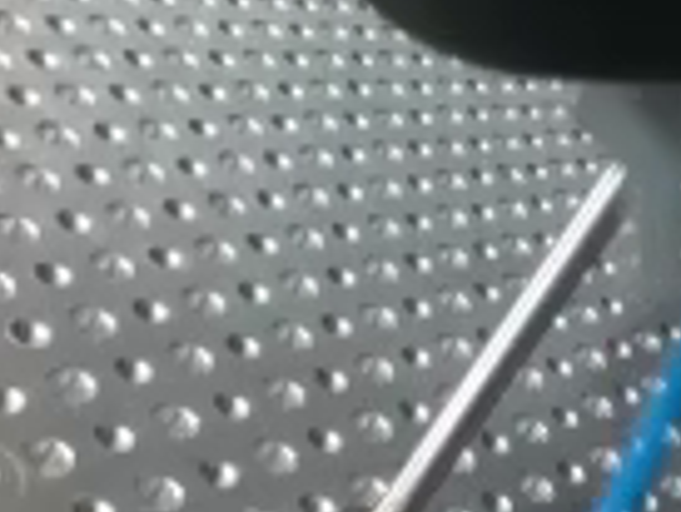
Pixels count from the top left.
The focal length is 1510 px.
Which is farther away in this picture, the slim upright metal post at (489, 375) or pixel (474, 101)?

pixel (474, 101)

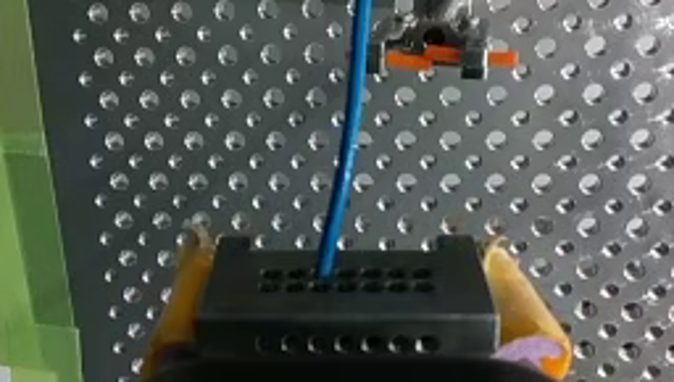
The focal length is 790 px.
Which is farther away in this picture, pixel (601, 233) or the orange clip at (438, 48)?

pixel (601, 233)

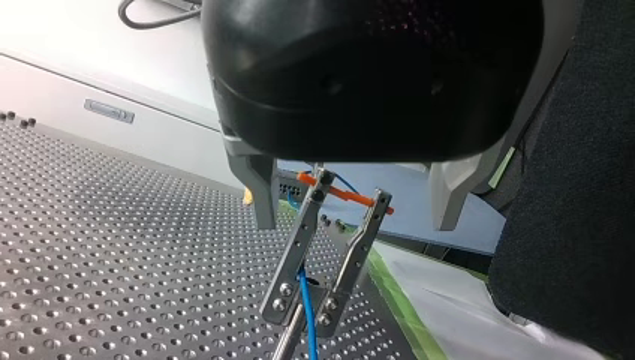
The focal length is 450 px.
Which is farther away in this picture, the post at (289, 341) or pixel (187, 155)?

pixel (187, 155)

